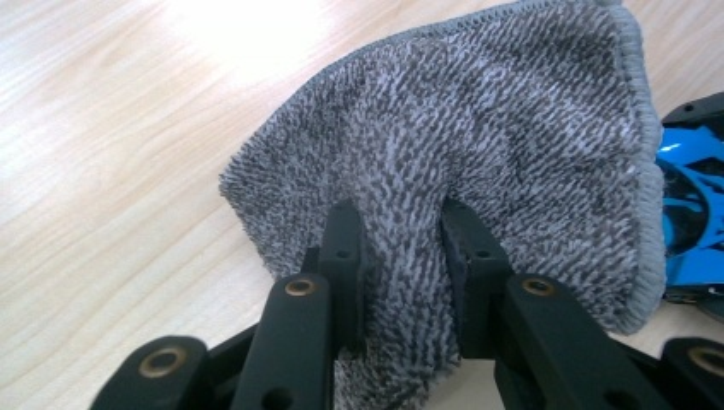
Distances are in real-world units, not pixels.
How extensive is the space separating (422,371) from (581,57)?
8.6 centimetres

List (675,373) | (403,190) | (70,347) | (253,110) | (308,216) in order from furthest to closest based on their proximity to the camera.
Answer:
1. (253,110)
2. (70,347)
3. (308,216)
4. (403,190)
5. (675,373)

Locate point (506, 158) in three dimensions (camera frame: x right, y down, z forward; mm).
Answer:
(37, -12, 95)

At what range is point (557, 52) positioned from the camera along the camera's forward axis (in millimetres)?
95

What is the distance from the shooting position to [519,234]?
0.310 feet

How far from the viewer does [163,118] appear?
0.19m

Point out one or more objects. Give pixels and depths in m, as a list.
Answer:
- grey cloth (477, 161): 0.095 m

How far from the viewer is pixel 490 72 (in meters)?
0.10

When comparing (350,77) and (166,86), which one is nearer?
(350,77)

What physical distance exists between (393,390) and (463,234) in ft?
0.12

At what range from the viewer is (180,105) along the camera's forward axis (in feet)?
0.63

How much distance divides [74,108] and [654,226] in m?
0.25

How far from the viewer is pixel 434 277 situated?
8.3 cm

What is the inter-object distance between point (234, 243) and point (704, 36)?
0.828ft

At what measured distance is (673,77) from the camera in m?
0.18

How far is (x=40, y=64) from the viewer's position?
209 millimetres

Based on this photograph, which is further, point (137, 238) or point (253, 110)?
point (253, 110)

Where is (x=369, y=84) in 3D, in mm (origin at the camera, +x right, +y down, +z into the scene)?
(2, -33, 100)
